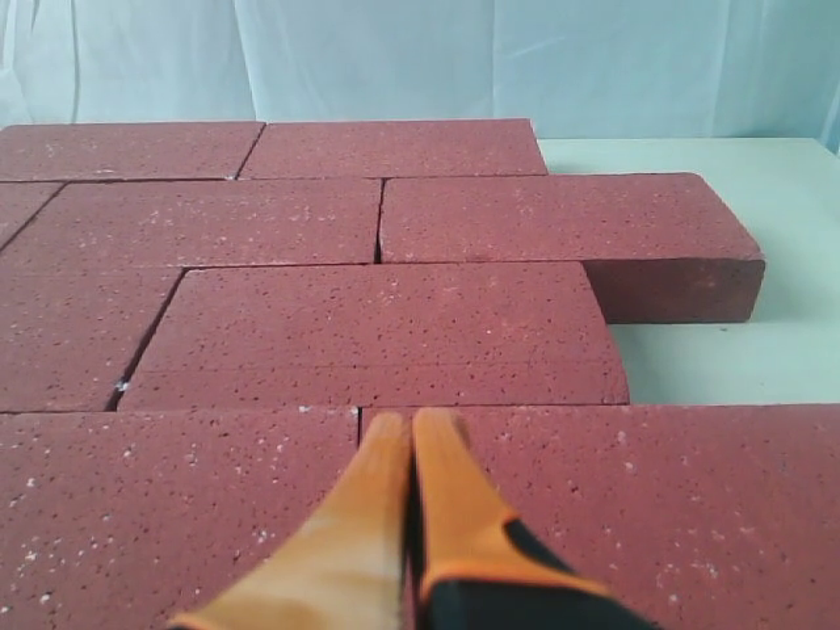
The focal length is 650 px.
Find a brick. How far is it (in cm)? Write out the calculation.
Location: (670, 256)
Endpoints: (382, 248), (757, 248)
Size in pixels = 757 - 382 = 375 px
Actual size ≈ 23.1 cm
Depth = focal length · actual size / size in pixels = 650 · 23.1 / 375 = 40.0 cm
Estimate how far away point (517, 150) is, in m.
0.528
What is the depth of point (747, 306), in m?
0.410
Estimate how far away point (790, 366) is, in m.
0.384
